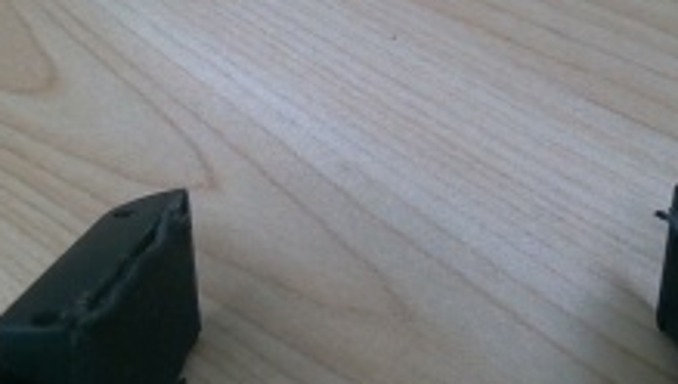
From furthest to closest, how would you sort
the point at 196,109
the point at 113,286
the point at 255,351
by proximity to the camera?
the point at 196,109, the point at 255,351, the point at 113,286

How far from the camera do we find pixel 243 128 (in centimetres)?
12.6

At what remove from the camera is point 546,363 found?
0.10 meters

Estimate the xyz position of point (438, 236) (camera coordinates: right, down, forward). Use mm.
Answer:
(17, 8, 114)

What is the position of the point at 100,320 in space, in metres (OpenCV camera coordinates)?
(-0.022, 0.012, 0.065)

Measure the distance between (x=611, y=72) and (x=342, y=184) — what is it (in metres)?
0.06

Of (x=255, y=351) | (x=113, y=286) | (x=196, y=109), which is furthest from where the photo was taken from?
(x=196, y=109)

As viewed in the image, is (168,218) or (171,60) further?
(171,60)

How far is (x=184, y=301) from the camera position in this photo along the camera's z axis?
0.09 meters

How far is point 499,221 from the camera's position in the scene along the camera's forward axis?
114mm

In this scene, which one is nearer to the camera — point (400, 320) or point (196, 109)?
point (400, 320)

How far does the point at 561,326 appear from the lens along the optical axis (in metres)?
0.10

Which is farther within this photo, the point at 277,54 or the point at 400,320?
the point at 277,54

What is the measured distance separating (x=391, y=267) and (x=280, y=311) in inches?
0.76

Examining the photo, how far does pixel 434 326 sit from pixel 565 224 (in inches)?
1.15

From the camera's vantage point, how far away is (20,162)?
124 mm

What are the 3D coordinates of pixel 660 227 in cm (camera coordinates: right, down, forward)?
(5.5, 0.6, 11.3)

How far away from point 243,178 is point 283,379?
36 mm

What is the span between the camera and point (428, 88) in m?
0.13

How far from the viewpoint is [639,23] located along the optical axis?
13.4 cm

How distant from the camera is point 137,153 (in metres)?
0.12

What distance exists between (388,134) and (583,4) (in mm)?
52

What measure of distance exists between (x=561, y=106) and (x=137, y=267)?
8.5 centimetres
